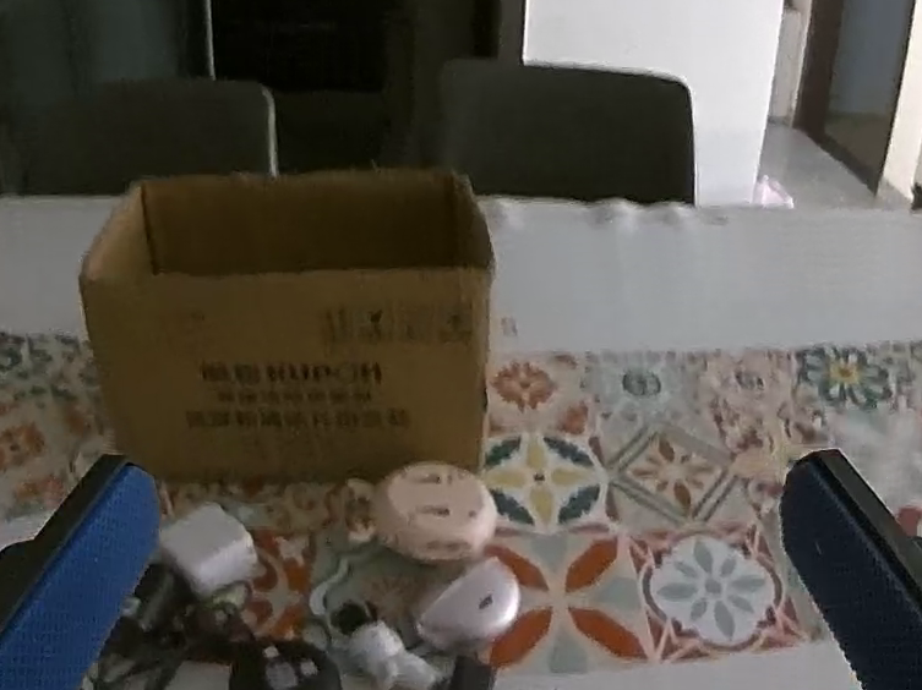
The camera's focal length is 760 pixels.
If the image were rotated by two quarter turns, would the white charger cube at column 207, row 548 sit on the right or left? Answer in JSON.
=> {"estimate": "right"}
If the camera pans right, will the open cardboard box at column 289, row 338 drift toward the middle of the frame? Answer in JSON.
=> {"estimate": "no"}
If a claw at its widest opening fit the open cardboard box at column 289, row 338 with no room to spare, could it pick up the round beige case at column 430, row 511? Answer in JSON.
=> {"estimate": "yes"}
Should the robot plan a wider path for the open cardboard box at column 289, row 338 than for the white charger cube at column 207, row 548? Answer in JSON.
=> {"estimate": "yes"}
